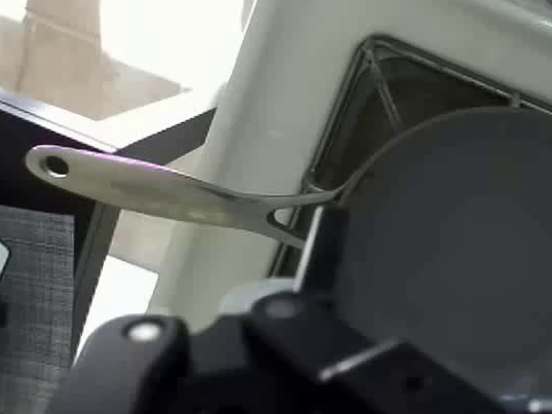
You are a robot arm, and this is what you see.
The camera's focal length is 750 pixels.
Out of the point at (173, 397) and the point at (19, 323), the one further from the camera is the point at (19, 323).
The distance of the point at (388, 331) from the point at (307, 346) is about 0.47 m.
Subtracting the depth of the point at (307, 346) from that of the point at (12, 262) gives 0.90 m.
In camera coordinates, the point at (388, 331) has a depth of 0.57 m.
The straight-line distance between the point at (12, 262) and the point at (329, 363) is 0.97 m.
